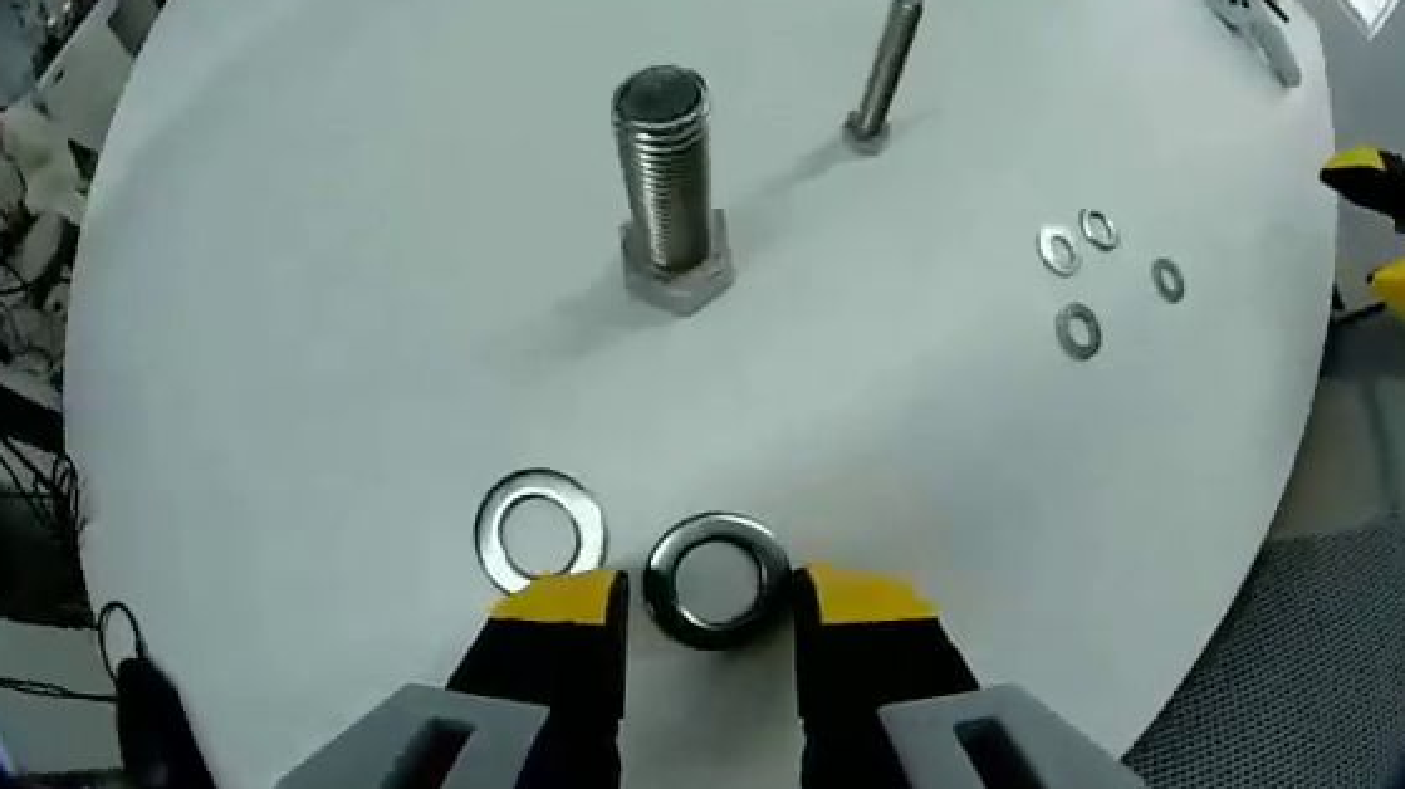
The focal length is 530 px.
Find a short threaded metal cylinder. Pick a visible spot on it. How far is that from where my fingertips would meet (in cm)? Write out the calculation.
Where the fingertips would meet: pixel (690, 543), depth ~ 12.4 cm
Short threaded metal cylinder: pixel (662, 104), depth ~ 9.0 cm
Forward = object depth - fingertip depth = 9.0 - 12.4 = -3.4 cm
Right of the fingertips ~ -0.4 cm
Down from the fingertips ~ -9.2 cm
Straight-line distance = sqrt(forward**2 + right**2 + down**2) = sqrt((-3.4)**2 + (-0.4)**2 + (-9.2)**2) = 9.8 cm
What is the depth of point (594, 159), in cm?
16.6
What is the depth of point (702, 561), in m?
0.125
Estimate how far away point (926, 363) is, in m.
0.141
